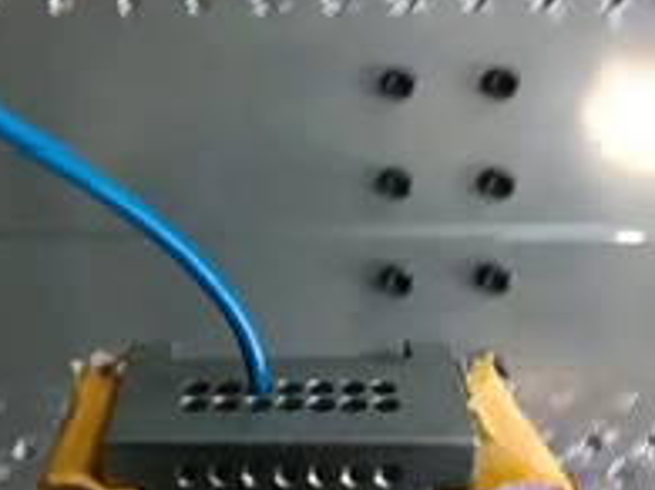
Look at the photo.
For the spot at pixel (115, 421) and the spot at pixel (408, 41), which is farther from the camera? the spot at pixel (408, 41)
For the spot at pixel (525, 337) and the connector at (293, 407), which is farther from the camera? the spot at pixel (525, 337)
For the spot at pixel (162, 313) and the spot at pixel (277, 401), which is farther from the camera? the spot at pixel (162, 313)
